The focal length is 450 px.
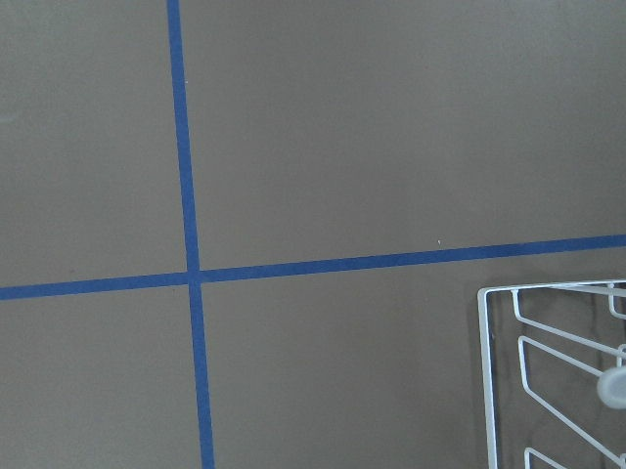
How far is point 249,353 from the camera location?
37.0 cm

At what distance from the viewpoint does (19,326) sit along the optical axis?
0.37 meters

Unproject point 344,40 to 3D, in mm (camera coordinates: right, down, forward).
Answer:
(27, -165, 381)

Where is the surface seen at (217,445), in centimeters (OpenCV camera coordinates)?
(-7.7, 16.9, 36.7)

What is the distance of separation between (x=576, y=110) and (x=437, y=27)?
5.35 inches

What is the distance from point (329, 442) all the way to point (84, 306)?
22.8 centimetres

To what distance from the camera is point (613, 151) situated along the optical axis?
37.9 cm

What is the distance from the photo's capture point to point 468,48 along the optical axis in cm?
38.1

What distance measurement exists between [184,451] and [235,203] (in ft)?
0.68

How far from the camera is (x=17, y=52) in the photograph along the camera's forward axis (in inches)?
14.84

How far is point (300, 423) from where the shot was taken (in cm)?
36.8

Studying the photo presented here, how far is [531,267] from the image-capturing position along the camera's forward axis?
14.76 inches

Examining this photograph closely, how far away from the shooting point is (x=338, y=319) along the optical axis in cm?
37.2

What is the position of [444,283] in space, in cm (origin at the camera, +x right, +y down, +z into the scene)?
(10.8, 3.9, 37.3)

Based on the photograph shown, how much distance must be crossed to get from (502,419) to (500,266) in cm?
12.5

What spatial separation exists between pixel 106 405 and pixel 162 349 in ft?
0.21

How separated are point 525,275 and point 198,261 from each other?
0.27m

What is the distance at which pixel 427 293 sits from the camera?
37.3cm
